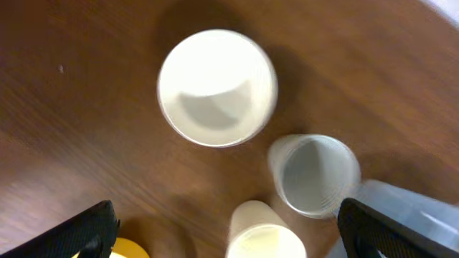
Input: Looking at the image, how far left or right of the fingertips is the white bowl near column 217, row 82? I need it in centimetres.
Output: 1.5 centimetres left
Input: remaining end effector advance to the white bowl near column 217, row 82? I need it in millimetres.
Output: 204 millimetres
